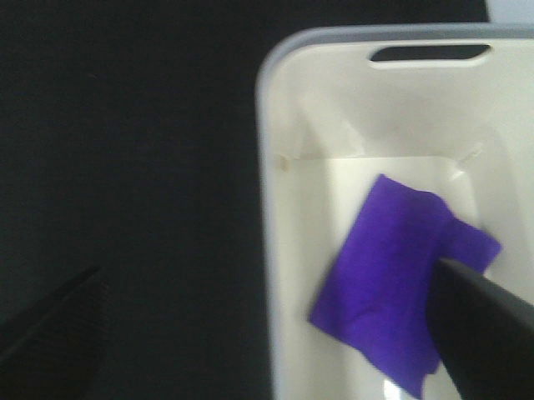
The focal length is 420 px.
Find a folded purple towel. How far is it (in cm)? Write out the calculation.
Position in the image: (393, 287)
Edge pixels: (363, 355), (444, 202)
Apparent size = sqrt((444 - 363)**2 + (355 - 202)**2) = 173 px
True size ~ 17.6 cm
Depth = focal length * true size / apparent size = 420 * 17.6 / 173 = 42.7 cm
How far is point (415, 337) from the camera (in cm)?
40.8
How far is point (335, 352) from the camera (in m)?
0.41
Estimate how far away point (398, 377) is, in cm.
40.1
